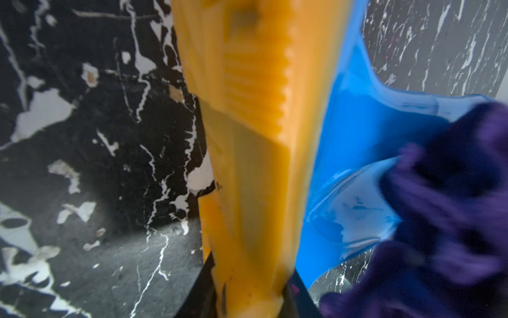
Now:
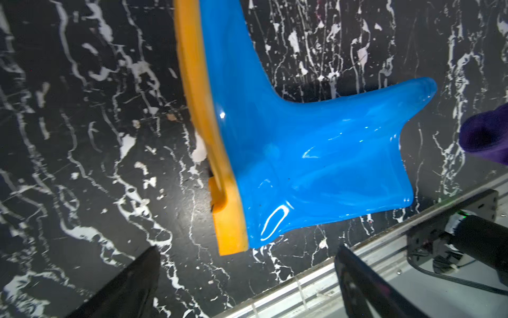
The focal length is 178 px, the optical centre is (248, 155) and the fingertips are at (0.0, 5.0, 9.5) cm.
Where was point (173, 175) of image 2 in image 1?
[140, 205]
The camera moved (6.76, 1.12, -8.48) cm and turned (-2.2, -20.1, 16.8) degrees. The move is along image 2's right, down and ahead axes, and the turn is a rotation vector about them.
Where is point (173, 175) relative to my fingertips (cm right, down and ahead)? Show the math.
In image 1: (140, 205)
Lens distortion: small
Without the rotation = (140, 205) rotated by (2.2, 20.1, -16.8) degrees = (228, 209)
Parallax in x = 228 - 173 = 55 px
Pixels from centre = 228 - 248 = -20 px
Depth = (focal length * move right - pixels from centre * move ahead) / parallax = (178 * 6.76 - (-20) * (-8.48)) / 55 = (1203.28 - 169.6) / 55 = 1033.68 / 55 = 18.8 cm
Right of the camera ≈ -7.8 cm
Down from the camera ≈ 1.9 cm
From the fingertips = (right, down, depth) - fingertips = (-7.8, 1.9, 18.8) - (0.0, 5.0, 9.5) = (-7.8, -3.1, 9.3) cm
Between the fingers? no
